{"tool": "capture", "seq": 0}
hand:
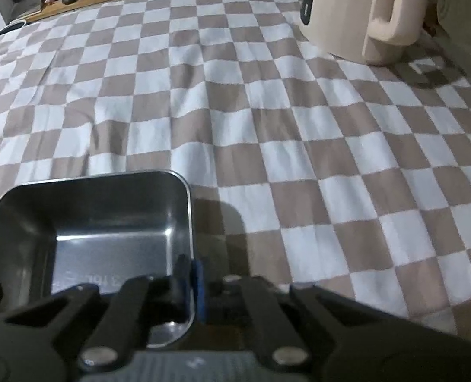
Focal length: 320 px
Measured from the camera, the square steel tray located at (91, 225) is 21.5 centimetres away.
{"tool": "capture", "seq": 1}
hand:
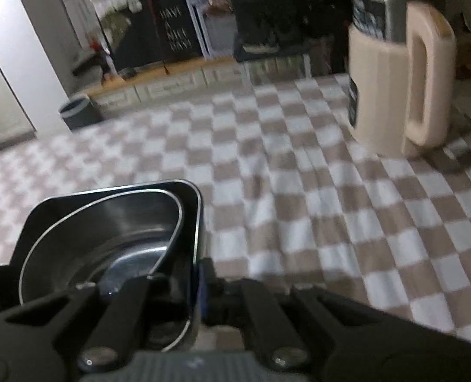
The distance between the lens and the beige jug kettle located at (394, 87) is 32.8 centimetres.
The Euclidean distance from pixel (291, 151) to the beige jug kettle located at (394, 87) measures 16.8 centimetres.
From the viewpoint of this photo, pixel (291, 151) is 43.9 centimetres away.
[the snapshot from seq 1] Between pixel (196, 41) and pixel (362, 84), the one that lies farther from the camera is pixel (196, 41).
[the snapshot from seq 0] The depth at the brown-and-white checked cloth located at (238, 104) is 29.1 centimetres.
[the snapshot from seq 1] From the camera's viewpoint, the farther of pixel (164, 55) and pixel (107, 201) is pixel (164, 55).
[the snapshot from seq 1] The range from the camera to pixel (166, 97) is 213.4 centimetres.
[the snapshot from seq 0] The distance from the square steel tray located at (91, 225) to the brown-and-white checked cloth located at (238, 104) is 16.8 centimetres.
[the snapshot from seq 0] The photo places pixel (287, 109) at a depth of 28.7 centimetres.
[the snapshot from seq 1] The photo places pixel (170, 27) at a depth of 184.7 centimetres.
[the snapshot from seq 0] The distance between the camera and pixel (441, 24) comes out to 190.4 centimetres.
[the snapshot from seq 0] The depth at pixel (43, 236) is 20.6 centimetres.
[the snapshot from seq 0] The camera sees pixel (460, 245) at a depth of 21.1 centimetres.
